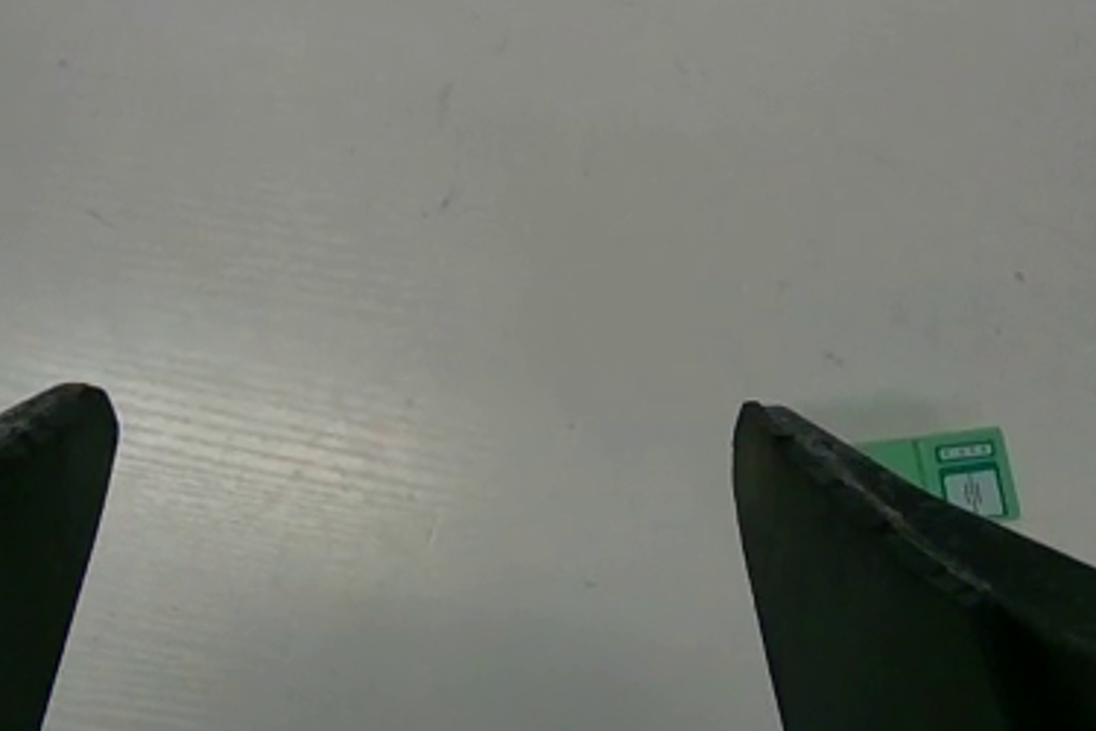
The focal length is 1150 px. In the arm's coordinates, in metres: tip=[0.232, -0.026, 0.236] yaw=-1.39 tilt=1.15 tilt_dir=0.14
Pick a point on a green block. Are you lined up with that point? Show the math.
Green block: pixel (965, 469)
Spot straight below the gripper: (372, 527)
Offset right in the image ≈ 0.185 m
Offset up in the image ≈ 0.020 m
Image right, in the arm's axes = (cos(yaw), sin(yaw)) = (cos(-1.39), sin(-1.39)) = (0.180, -0.984)
Image up, in the arm's axes = (-sin(yaw), cos(yaw)) = (0.984, 0.180)
Move = offset right × image right + offset up × image up = 0.185 × (0.180, -0.984) + 0.020 × (0.984, 0.180) = (0.053, -0.178) m
Target = tip + move = (0.232, -0.026) + (0.053, -0.178) = (0.285, -0.204) m
Distance to move = √(0.053² + (-0.178)²) = 0.186 m
Lined up (within 0.02 m)? 0.186 ≥ 0.02, so no
